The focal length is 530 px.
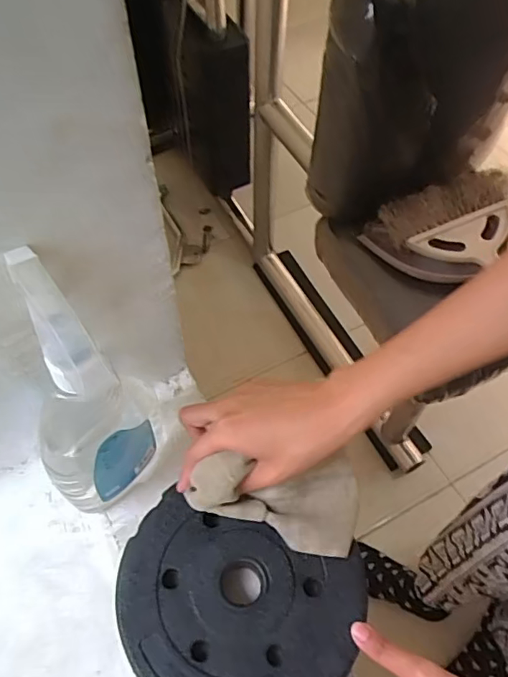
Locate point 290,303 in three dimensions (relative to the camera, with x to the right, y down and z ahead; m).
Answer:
(0.085, -0.083, 1.257)

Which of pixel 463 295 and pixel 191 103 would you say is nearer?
pixel 463 295

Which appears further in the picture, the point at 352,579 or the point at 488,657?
the point at 488,657

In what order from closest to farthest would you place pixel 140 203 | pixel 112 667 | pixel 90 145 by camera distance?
pixel 90 145 < pixel 140 203 < pixel 112 667

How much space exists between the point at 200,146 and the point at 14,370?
1.11 meters

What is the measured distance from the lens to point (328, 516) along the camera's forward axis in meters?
0.39

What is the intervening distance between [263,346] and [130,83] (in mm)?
930

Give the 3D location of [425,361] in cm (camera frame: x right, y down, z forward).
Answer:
(10.8, 1.5, 33.6)

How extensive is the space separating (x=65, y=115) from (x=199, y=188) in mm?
1168

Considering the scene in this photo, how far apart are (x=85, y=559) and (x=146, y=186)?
11.32 inches

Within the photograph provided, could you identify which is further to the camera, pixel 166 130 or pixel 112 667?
pixel 166 130

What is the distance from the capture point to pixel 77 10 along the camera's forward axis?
0.712 feet

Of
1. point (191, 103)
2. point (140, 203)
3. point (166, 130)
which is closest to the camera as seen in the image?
point (140, 203)

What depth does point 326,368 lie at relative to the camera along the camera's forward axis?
1.16 m

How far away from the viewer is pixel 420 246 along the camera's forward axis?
2.006 ft

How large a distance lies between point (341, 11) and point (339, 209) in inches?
8.80

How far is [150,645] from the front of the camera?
1.144 feet

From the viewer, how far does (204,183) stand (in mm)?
1381

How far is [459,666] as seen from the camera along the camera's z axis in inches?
33.30

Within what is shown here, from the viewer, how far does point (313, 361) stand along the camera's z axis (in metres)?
1.16

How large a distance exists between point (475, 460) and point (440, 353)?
82.3 cm

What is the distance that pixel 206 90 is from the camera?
1.22 meters

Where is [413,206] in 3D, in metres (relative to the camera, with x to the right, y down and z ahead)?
(0.186, -0.154, 0.625)
